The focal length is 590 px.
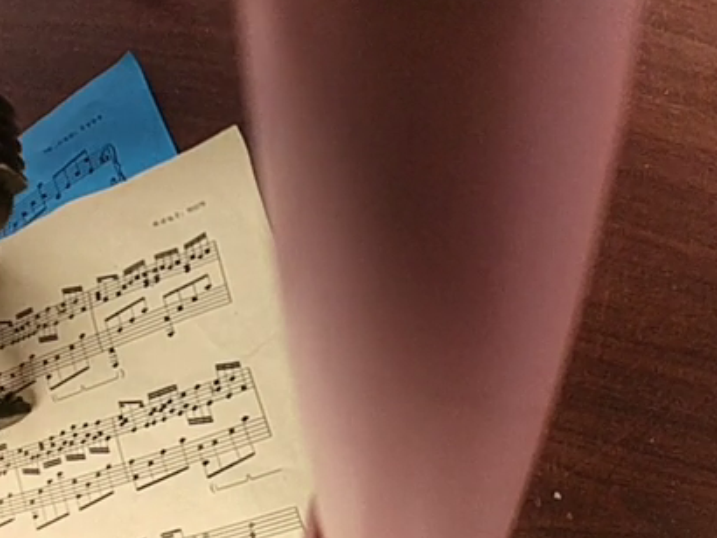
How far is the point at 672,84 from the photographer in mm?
203

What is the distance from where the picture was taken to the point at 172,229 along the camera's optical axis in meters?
0.208

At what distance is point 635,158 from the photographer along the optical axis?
197 mm

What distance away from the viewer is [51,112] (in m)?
0.231

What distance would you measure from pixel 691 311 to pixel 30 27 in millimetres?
318

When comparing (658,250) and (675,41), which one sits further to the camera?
(675,41)

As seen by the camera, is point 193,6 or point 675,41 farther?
point 193,6

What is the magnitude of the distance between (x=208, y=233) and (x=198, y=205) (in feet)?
0.039

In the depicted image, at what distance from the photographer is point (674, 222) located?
0.189m

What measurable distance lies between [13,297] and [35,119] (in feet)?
0.266

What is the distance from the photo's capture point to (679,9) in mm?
213

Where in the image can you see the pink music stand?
[439,194]

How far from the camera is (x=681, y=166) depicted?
0.637 feet

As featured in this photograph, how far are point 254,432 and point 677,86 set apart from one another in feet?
0.666

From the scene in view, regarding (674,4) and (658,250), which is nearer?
(658,250)

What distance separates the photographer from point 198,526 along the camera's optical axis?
17.8 centimetres

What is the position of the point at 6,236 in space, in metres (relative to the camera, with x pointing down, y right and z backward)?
(-0.013, -0.146, -0.217)

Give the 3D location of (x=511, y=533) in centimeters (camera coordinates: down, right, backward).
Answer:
(8.3, 4.7, -16.9)
